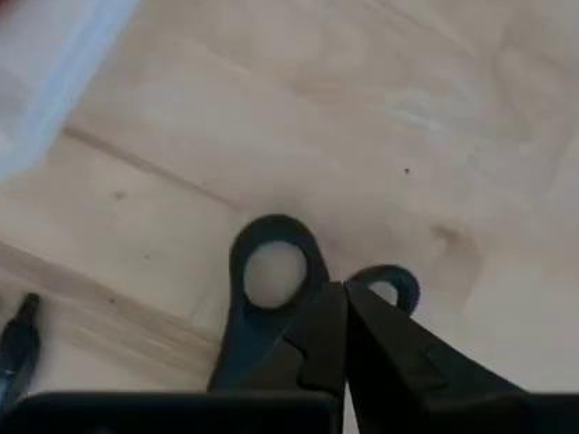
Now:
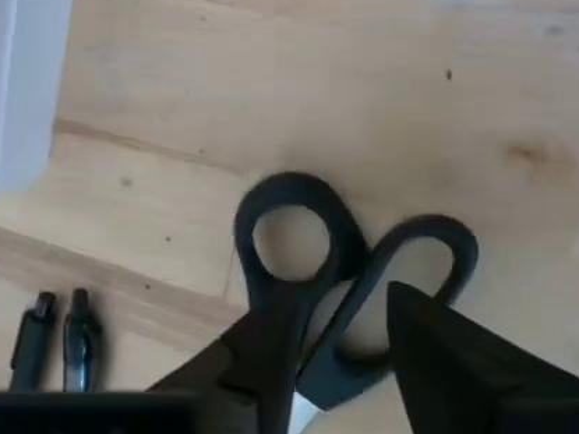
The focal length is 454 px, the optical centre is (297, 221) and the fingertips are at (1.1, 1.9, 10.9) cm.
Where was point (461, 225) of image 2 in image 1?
[410, 274]
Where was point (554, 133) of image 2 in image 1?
[464, 224]
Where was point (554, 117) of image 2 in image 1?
[464, 214]
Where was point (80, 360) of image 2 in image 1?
[6, 372]
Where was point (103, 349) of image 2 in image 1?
[38, 361]
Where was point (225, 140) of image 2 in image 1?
[223, 178]
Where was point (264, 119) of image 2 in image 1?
[265, 169]
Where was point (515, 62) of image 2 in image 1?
[445, 172]
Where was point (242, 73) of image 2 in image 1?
[253, 129]
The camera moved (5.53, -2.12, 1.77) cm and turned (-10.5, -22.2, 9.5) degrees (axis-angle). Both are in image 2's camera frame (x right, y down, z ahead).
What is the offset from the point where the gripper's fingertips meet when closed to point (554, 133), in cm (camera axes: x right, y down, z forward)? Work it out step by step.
In image 1: (464, 224)
Lens distortion: small
Corrected for the turn = (464, 224) rotated by (10.5, 22.2, -9.5) degrees = (709, 74)
Parallax in x = 709 - 554 = 155 px
Pixels from centre = 709 - 297 = 412 px
Depth = (focal length * move right - pixels from centre * move ahead) / parallax = (454 * 5.53 - 412 * 1.77) / 155 = (2510.62 - 729.24) / 155 = 1781.38 / 155 = 11.5 cm
Right of the camera = (x - centre x) * depth / focal length = (554 - 297) * 11.5 / 454 = 6.5 cm
Down from the camera = (y - centre y) * depth / focal length = (133 - 221) * 11.5 / 454 = -2.2 cm
From the fingertips = (right, down, depth) - fingertips = (6.5, -2.2, 11.5) - (1.1, 1.9, 10.9) = (5.4, -4.1, 0.6) cm
Is that point where the fingertips would close? no
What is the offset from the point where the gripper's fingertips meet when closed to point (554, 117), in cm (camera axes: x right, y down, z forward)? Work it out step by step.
In image 1: (464, 214)
Lens distortion: small
Corrected for the turn = (464, 214) rotated by (10.5, 22.2, -9.5) degrees = (708, 61)
Parallax in x = 708 - 554 = 154 px
Pixels from centre = 708 - 297 = 411 px
Depth = (focal length * move right - pixels from centre * move ahead) / parallax = (454 * 5.53 - 411 * 1.77) / 154 = (2510.62 - 727.47) / 154 = 1783.15 / 154 = 11.6 cm
Right of the camera = (x - centre x) * depth / focal length = (554 - 297) * 11.6 / 454 = 6.6 cm
Down from the camera = (y - centre y) * depth / focal length = (117 - 221) * 11.6 / 454 = -2.7 cm
From the fingertips = (right, down, depth) - fingertips = (6.6, -2.7, 11.6) - (1.1, 1.9, 10.9) = (5.5, -4.6, 0.7) cm
Is that point where the fingertips would close? no
